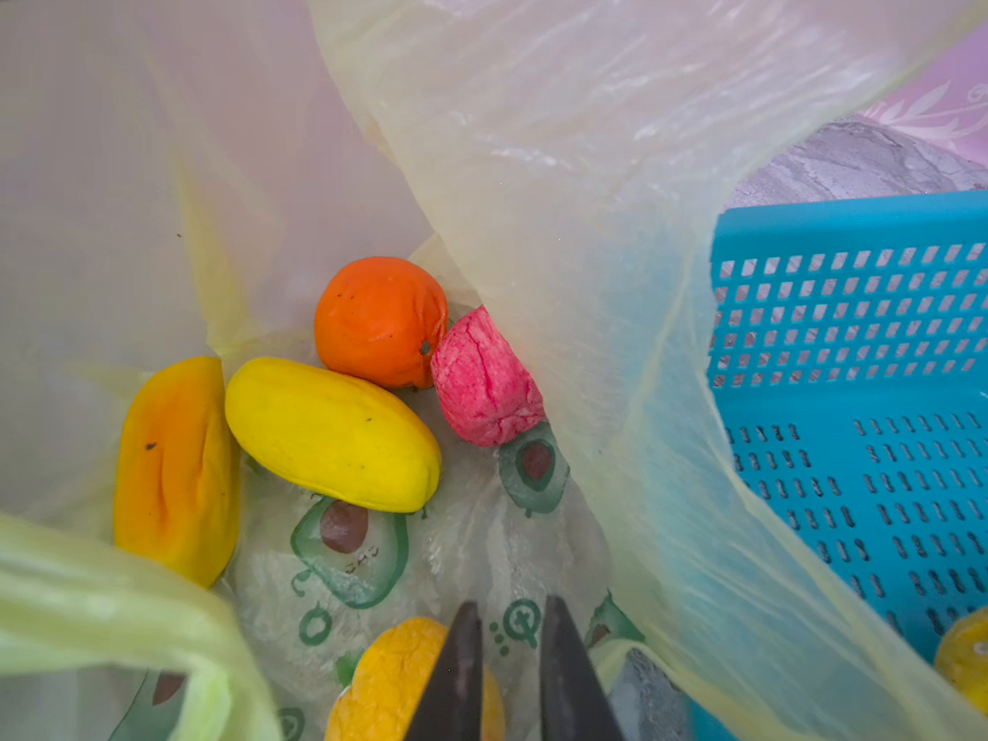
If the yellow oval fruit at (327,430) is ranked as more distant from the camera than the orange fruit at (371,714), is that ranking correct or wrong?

Correct.

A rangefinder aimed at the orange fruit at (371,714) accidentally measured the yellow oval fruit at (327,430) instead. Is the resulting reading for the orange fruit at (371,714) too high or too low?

Too high.

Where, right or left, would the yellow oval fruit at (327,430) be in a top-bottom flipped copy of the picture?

Left.

